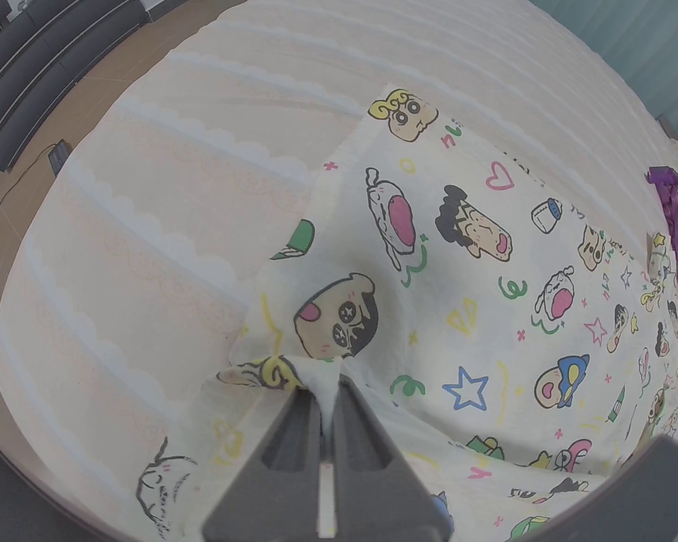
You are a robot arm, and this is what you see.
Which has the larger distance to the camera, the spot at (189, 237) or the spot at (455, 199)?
the spot at (455, 199)
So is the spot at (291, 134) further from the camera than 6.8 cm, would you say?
yes
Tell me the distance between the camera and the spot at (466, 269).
14.0 cm
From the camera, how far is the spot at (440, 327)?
13.0 cm
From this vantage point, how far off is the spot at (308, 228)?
13.0 cm
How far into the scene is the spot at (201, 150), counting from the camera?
13.8 cm
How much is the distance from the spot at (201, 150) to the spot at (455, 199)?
17.6 cm
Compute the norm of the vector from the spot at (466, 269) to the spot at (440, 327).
4.0 cm
